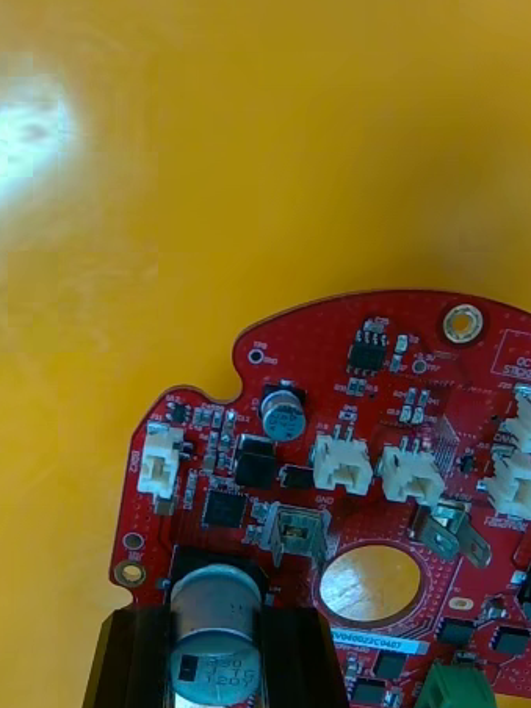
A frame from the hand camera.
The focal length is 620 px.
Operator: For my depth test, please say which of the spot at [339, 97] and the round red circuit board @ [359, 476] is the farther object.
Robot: The spot at [339, 97].
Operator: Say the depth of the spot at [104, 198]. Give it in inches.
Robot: Around 4.9in.
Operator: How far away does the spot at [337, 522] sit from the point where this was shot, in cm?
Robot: Around 11.3cm.
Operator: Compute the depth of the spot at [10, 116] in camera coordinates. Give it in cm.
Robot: Around 11.9cm.
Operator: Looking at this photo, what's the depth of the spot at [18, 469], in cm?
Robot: Around 13.7cm.
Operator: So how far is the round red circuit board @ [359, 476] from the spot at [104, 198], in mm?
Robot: Around 75mm.
